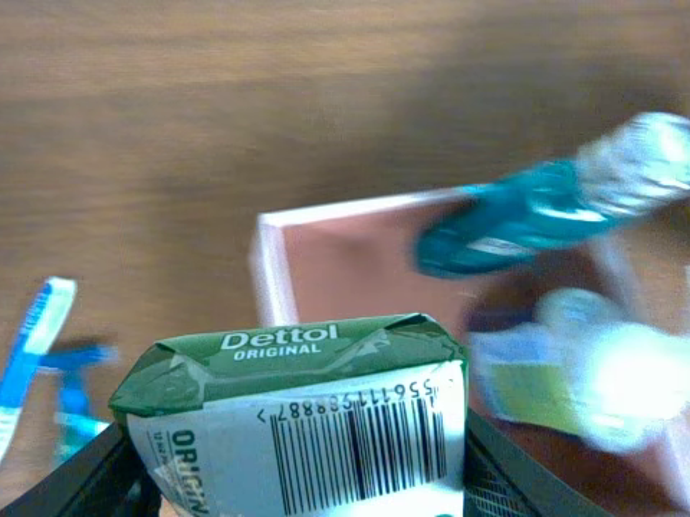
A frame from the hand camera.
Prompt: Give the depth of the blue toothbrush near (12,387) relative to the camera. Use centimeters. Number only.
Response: 26.3

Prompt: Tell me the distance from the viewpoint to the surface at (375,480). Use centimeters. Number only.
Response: 7.1

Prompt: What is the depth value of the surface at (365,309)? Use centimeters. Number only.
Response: 32.8

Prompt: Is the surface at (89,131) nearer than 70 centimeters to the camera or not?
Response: Yes.

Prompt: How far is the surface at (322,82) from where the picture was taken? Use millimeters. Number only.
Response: 361

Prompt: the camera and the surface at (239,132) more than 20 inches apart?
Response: No.

